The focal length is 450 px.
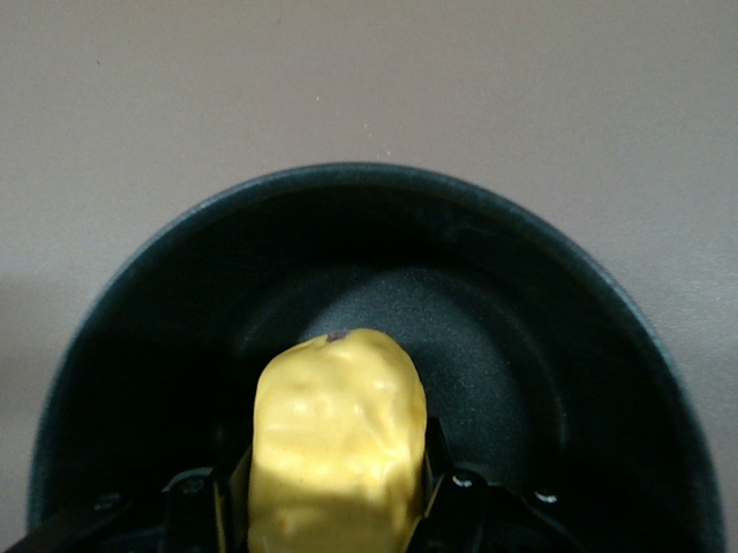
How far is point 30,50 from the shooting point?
0.251 metres

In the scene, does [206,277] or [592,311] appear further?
[206,277]

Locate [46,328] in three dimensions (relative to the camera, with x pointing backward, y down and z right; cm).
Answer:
(-22.4, 2.6, -16.5)

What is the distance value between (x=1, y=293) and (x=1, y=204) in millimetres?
49

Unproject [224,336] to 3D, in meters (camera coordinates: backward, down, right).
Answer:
(-0.179, 0.024, -0.059)

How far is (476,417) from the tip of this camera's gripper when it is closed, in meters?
0.055

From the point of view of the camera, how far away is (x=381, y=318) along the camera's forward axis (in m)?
0.187

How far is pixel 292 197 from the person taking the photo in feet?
0.380

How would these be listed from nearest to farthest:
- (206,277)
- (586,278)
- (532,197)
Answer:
1. (586,278)
2. (206,277)
3. (532,197)

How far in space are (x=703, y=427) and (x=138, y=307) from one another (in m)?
0.205

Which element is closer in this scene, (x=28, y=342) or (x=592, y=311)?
(x=592, y=311)

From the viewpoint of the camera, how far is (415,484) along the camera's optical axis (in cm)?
12.5

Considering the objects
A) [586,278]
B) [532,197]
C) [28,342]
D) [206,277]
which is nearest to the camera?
[586,278]

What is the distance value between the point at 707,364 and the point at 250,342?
0.182 meters

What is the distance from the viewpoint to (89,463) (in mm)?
132

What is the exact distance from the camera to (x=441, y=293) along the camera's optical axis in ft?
0.602

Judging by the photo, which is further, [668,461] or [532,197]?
[532,197]

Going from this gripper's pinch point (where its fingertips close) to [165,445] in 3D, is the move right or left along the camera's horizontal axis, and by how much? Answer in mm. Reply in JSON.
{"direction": "left", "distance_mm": 64}

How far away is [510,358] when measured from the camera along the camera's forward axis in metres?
0.175

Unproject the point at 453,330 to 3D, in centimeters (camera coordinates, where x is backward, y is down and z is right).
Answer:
(-18.2, 2.1, 3.3)

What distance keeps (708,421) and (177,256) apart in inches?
7.77

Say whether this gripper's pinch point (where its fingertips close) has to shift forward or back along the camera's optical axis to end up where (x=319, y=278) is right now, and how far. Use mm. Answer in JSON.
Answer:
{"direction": "forward", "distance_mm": 23}

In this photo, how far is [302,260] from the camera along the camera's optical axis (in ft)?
0.571

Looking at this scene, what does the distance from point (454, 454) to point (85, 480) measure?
0.128 meters

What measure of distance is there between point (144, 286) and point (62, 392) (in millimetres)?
36

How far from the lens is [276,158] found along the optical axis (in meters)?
0.215

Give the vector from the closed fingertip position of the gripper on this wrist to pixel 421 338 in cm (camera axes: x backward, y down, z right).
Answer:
(-2.0, -3.5, 3.1)
